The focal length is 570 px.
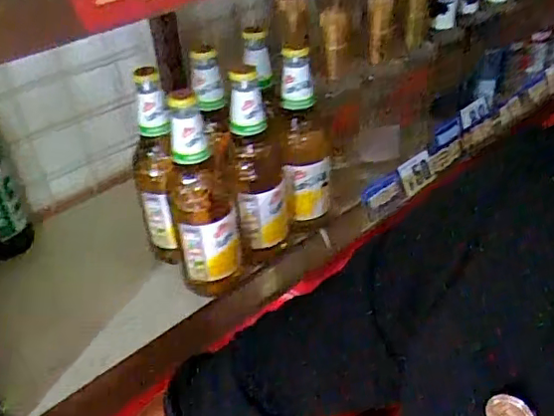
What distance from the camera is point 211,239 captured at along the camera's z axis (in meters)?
0.60

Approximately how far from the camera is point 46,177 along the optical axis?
792 mm

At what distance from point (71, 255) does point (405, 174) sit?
18.23 inches

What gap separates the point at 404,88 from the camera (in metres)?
0.73

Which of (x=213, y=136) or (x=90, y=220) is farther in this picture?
(x=90, y=220)

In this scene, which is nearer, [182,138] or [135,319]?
[182,138]

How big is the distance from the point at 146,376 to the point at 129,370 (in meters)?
0.02

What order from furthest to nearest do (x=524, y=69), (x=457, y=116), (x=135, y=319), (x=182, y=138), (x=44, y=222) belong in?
(x=524, y=69) > (x=457, y=116) > (x=44, y=222) > (x=135, y=319) > (x=182, y=138)

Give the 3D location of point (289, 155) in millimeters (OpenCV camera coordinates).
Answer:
(15, -59, 644)

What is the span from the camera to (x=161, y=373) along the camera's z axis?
57.2 cm

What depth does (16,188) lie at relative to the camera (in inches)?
27.10

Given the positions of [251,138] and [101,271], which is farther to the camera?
[101,271]

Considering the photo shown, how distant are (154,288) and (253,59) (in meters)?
0.29

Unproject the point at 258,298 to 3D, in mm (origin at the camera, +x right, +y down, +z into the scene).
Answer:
(-22, 105, 663)

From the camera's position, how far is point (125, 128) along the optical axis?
81.6 centimetres

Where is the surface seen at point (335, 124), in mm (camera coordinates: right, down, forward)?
(71, -101, 687)

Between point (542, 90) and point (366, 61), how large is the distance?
1.546 feet

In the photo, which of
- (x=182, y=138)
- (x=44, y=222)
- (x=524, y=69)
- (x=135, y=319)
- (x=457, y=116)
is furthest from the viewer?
(x=524, y=69)

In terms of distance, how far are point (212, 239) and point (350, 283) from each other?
0.707ft

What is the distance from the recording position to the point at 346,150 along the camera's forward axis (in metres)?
0.73

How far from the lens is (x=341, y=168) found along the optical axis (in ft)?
2.45

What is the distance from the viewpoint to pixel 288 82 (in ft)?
1.98

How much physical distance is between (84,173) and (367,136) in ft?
1.34
